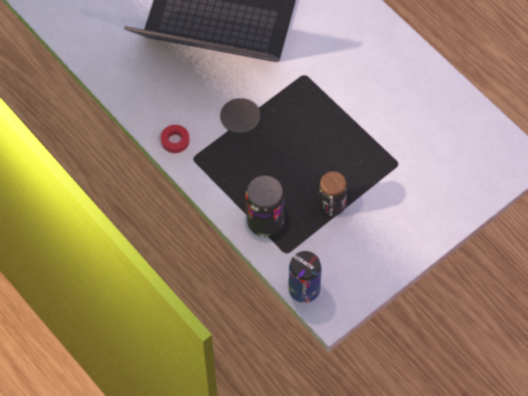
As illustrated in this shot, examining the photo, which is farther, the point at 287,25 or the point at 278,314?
the point at 278,314

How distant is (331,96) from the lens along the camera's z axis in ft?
11.659

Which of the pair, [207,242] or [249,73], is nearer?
[249,73]

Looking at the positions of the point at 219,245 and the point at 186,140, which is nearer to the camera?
the point at 186,140

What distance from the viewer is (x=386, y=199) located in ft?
11.244

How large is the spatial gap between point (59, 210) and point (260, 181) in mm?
492

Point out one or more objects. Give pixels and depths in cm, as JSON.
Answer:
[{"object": "coaster", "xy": [240, 115], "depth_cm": 352.7}, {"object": "jar", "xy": [265, 206], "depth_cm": 325.9}]

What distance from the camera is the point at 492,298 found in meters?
4.070

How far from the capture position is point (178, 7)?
3658mm

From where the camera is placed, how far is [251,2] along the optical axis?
3665 millimetres

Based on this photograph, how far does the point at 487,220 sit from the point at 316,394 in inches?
31.34

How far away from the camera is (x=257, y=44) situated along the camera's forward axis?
3.608 m

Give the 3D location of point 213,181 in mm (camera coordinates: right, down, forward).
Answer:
(-114, -36, 3451)

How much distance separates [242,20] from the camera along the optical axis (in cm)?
364.0

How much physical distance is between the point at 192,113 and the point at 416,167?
527 mm

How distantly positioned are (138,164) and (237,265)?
0.416 metres

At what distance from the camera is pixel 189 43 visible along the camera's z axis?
3.497 meters

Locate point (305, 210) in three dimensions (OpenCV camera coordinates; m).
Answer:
(0.093, 0.028, 3.415)
